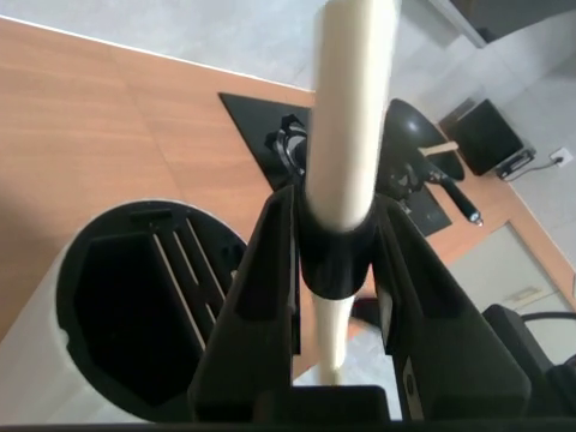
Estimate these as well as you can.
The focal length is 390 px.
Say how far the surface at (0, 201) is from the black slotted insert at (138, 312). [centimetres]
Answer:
Around 25.7 cm.
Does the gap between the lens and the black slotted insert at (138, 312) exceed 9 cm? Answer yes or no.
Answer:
Yes.
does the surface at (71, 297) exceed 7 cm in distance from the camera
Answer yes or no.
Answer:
Yes.
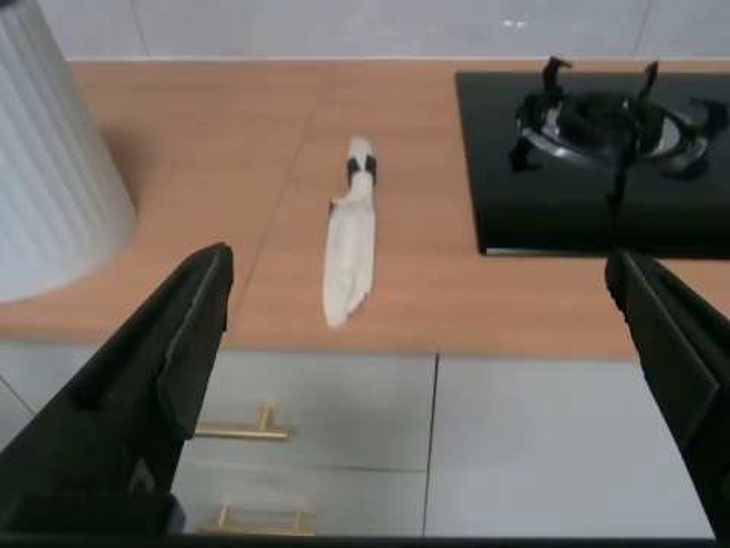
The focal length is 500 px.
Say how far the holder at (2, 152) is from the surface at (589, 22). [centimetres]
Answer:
Around 75.6 cm.
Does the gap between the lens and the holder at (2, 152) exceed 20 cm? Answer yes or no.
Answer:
Yes.
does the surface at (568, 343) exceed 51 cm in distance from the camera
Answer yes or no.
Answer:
No.
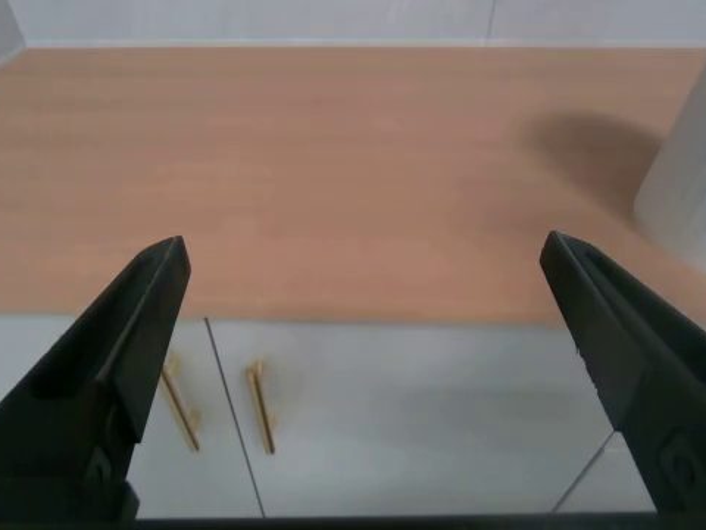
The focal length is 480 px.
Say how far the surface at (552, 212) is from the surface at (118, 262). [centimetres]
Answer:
Around 38.3 cm.
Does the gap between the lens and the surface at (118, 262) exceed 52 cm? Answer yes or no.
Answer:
No.
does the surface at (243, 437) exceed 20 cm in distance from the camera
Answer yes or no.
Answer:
Yes.
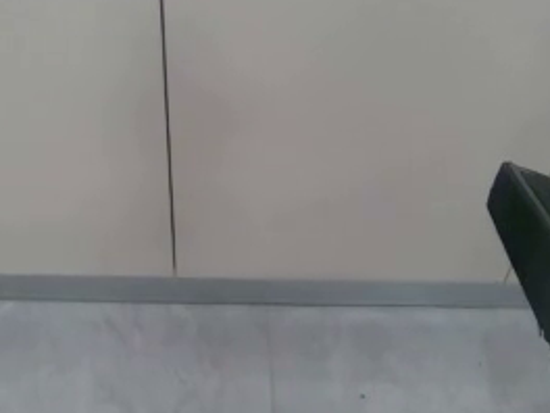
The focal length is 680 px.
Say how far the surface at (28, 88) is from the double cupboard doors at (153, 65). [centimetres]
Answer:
Around 13.1 cm.
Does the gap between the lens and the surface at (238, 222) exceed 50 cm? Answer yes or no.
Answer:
Yes.
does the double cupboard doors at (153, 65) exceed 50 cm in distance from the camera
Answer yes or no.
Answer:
Yes.
